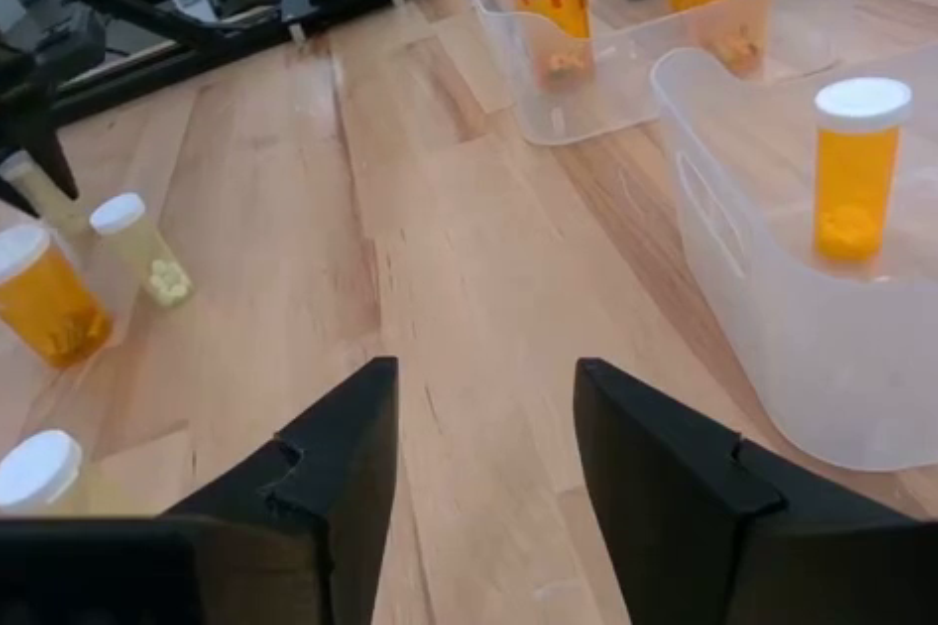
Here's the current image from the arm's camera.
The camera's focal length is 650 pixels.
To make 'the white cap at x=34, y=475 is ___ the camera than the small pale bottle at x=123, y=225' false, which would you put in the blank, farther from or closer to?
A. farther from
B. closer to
A
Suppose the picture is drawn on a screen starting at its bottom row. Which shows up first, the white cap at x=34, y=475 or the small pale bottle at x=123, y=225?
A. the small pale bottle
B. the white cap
B
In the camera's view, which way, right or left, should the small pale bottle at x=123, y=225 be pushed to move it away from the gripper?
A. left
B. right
A
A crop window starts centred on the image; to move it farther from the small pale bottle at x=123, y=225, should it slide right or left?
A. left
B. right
B
